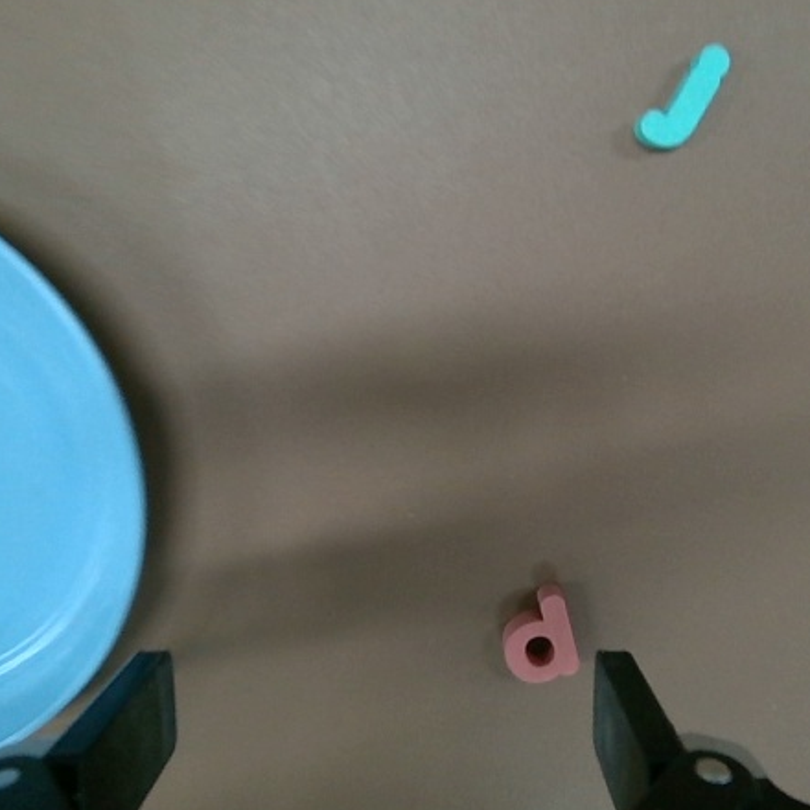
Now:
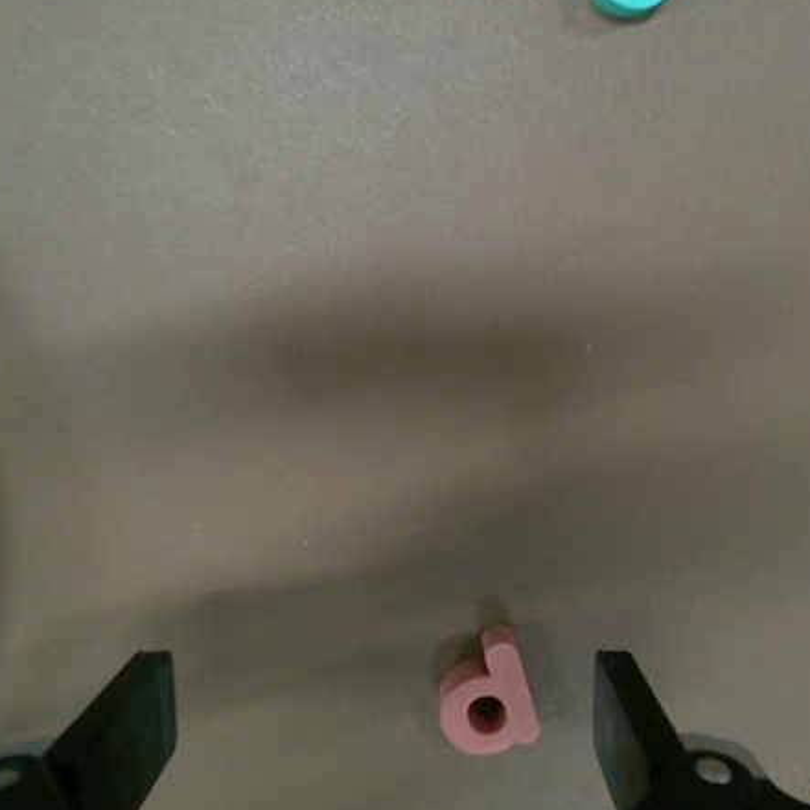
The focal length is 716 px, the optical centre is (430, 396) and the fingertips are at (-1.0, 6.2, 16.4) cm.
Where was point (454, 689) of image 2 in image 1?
[515, 630]
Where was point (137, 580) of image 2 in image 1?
[285, 538]
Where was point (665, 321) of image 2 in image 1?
[679, 360]
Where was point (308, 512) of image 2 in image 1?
[412, 490]
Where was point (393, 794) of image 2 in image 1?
[464, 713]
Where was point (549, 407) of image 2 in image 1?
[591, 419]
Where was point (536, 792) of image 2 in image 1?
[574, 716]
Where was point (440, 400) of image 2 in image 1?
[511, 409]
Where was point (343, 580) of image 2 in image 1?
[435, 544]
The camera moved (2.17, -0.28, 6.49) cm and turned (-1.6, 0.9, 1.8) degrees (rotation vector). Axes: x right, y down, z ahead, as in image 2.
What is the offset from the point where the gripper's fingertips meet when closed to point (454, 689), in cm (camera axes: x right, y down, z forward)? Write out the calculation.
Match in image 1: (515, 630)
Lens distortion: small
Corrected for the turn = (515, 630) rotated by (1.6, -0.9, -1.8) degrees = (510, 605)
Parallax in y = 605 - 689 = -84 px
Pixels from centre = 605 - 396 = 209 px
Depth = (focal length * move down - pixels from centre * move ahead) / parallax = (716 * (-0.28) - 209 * 6.49) / (-84) = (-200.48 - 1356.41) / (-84) = -1556.89 / (-84) = 18.5 cm
Right of the camera = (x - centre x) * depth / focal length = (454 - 430) * 18.5 / 716 = 0.6 cm
Down from the camera = (y - centre y) * depth / focal length = (689 - 396) * 18.5 / 716 = 7.6 cm
From the fingertips = (right, down, depth) - fingertips = (0.6, 7.6, 18.5) - (-1.0, 6.2, 16.4) = (1.6, 1.4, 2.1) cm
Is that point where the fingertips would close? no
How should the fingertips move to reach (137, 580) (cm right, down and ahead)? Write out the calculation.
Match in image 1: (285, 538)
Lens distortion: small
Corrected for the turn = (285, 538) rotated by (1.6, -0.9, -1.8) degrees = (278, 522)
Parallax in x = 278 - 137 = 141 px
Pixels from centre = 278 - 430 = -152 px
Depth = (focal length * move right - pixels from centre * move ahead) / parallax = (716 * 2.17 - (-152) * 6.49) / 141 = (1553.72 - (-986.48)) / 141 = 2540.2 / 141 = 18.0 cm
Right of the camera = (x - centre x) * depth / focal length = (137 - 430) * 18.0 / 716 = -7.4 cm
Down from the camera = (y - centre y) * depth / focal length = (580 - 396) * 18.0 / 716 = 4.6 cm
From the fingertips = (right, down, depth) - fingertips = (-7.4, 4.6, 18.0) - (-1.0, 6.2, 16.4) = (-6.4, -1.6, 1.6) cm
Is that point where the fingertips would close? no
